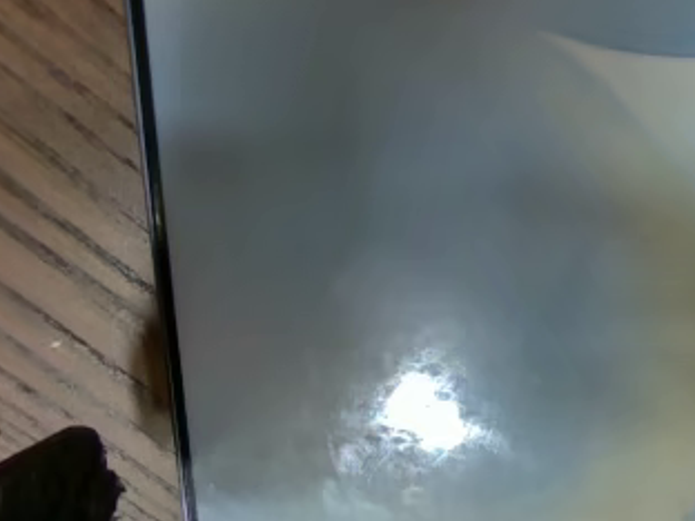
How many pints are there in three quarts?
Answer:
There are six pints in three quarts.
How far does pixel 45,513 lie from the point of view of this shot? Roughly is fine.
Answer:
9 cm
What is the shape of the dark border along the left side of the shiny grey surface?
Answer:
A thin, nearly straight strip
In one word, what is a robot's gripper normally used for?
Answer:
Grasping
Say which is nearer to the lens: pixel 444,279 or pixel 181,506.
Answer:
Pixel 444,279
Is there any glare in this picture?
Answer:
Yes, a bright white patch of light reflects off the shiny grey surface.
